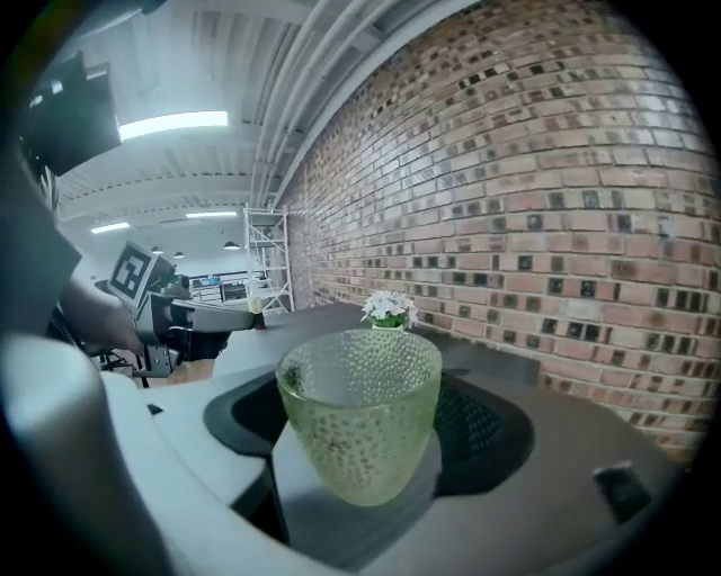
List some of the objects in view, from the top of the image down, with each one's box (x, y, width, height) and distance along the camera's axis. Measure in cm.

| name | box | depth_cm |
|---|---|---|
| white metal scaffold | [243, 205, 51, 108] | 315.2 |
| small bottle | [248, 297, 18, 33] | 76.3 |

